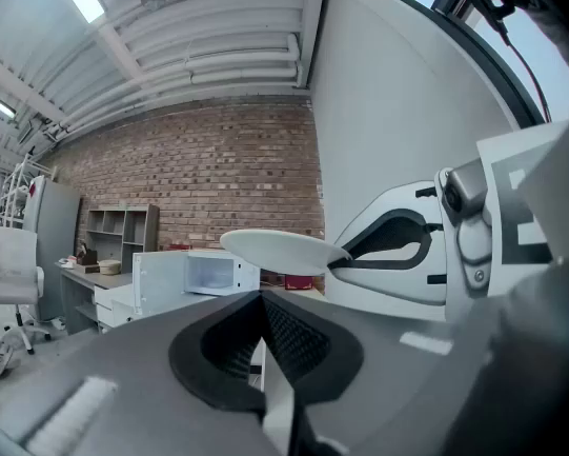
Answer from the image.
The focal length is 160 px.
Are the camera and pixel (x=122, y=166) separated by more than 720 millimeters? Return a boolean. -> True
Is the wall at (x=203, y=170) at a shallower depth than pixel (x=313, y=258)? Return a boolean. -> False
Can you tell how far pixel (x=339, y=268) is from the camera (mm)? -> Approximately 142 millimeters.
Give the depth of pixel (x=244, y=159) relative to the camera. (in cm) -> Roughly 121.6 centimeters from the viewpoint.
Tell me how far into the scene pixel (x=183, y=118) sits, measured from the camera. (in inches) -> Close to 47.1 inches.
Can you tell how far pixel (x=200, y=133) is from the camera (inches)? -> I'd say 47.2 inches.
